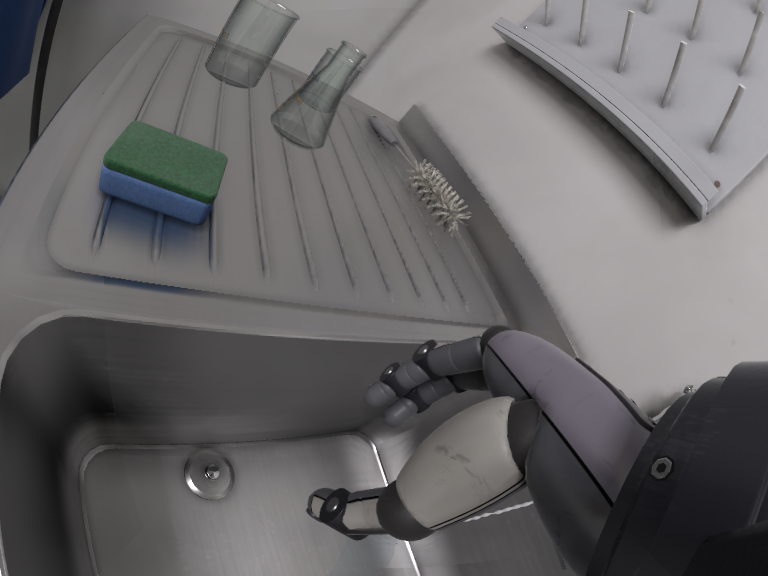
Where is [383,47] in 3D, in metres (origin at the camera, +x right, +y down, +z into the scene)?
(-0.002, -0.736, 0.921)

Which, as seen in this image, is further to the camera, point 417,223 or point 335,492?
point 417,223

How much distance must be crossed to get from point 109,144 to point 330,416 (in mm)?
404

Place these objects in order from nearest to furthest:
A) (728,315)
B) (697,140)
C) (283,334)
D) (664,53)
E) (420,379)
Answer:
(420,379)
(283,334)
(728,315)
(697,140)
(664,53)

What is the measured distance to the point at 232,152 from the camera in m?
0.333

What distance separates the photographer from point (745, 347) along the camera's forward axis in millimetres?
268

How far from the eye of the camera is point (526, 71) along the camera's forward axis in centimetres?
55.2

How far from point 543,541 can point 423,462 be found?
41.8 cm

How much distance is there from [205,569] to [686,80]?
90.9 cm

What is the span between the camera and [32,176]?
157 millimetres

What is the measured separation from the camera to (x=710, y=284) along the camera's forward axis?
1.032ft

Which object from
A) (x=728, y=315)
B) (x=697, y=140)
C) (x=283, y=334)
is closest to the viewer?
(x=283, y=334)

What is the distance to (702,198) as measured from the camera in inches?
11.34

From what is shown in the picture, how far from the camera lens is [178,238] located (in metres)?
0.233

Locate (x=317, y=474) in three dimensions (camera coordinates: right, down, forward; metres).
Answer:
(-0.098, 0.274, 0.469)

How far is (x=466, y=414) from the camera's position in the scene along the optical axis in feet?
0.260

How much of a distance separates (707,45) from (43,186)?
79.3 centimetres

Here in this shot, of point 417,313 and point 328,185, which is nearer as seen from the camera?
point 417,313

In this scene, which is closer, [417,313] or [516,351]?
[516,351]

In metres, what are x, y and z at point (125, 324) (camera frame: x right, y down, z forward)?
(-0.153, 0.022, 0.172)

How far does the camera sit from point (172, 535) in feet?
0.962

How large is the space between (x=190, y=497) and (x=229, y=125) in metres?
0.449

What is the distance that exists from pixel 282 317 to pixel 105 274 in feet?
0.423
